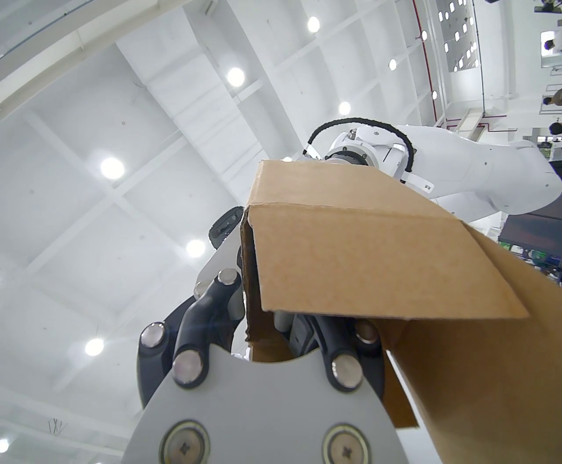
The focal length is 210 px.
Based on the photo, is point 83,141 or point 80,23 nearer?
point 80,23

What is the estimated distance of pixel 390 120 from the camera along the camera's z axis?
21.055 feet

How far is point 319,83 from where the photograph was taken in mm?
4692

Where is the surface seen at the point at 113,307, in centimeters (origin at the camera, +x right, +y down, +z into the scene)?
(-306.8, 158.0, 398.8)

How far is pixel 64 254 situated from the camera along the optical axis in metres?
3.230

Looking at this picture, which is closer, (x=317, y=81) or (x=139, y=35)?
(x=139, y=35)

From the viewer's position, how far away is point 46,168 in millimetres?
2785

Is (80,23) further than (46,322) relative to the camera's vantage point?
No

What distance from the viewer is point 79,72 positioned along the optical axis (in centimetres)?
269.0

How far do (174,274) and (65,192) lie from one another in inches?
88.51

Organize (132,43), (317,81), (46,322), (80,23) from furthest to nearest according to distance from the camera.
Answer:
(317,81), (46,322), (132,43), (80,23)

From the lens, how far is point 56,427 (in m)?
4.152

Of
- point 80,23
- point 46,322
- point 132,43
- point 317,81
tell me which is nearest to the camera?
point 80,23

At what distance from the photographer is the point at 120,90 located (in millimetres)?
2999

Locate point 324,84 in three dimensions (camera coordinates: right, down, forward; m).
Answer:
(1.211, -3.308, 4.775)

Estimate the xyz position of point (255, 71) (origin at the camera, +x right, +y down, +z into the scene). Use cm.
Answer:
(-31.9, -289.4, 384.3)

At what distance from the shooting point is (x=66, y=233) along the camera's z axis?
122.30 inches

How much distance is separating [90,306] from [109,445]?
15.361ft

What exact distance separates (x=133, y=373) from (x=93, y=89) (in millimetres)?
5806

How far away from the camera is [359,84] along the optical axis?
534.7 centimetres

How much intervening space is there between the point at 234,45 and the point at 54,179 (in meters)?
3.678

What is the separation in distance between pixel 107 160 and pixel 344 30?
574.0 centimetres

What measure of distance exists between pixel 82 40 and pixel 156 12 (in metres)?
1.058
